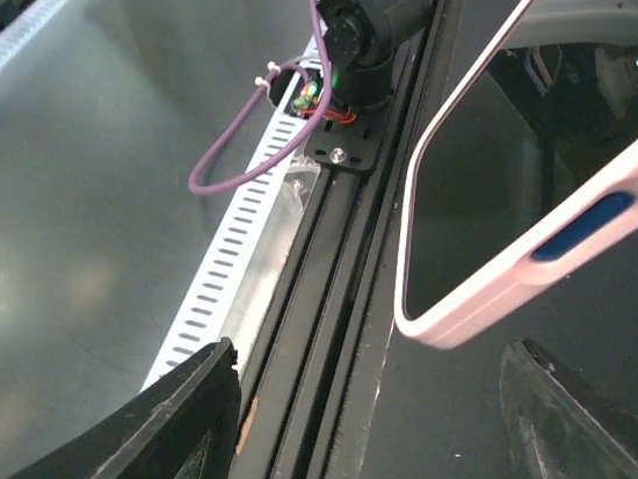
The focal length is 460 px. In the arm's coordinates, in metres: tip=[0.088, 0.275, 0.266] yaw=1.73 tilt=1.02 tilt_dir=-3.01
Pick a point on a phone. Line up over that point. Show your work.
Phone: at (475, 234)
Going straight down, the gripper lands at: (352, 456)
Gap right in the image ≈ 0.021 m
Gap up in the image ≈ 0.022 m
Image right, in the arm's axes = (cos(yaw), sin(yaw)) = (cos(1.73), sin(1.73)) = (-0.159, 0.987)
Image up, in the arm's axes = (-sin(yaw), cos(yaw)) = (-0.987, -0.159)
Move = gap right × image right + gap up × image up = 0.021 × (-0.159, 0.987) + 0.022 × (-0.987, -0.159) = (-0.025, 0.017) m
Target = tip + move = (0.088, 0.275) + (-0.025, 0.017) = (0.063, 0.292) m
Distance to move = √((-0.025)² + 0.017²) = 0.030 m
Lined up already (within 0.02 m)? 0.030 ≥ 0.02, so no
